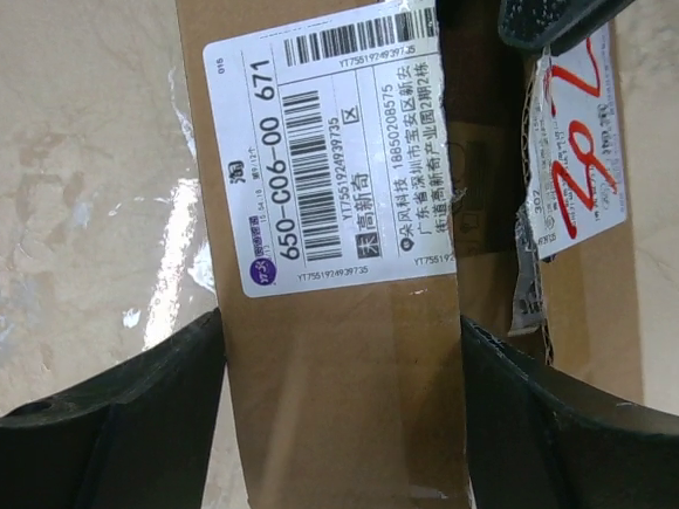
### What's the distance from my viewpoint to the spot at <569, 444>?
7.1cm

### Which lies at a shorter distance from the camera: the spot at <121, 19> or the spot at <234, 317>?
the spot at <234, 317>

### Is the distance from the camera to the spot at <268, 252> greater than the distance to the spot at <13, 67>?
no

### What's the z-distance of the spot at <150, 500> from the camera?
8.8cm

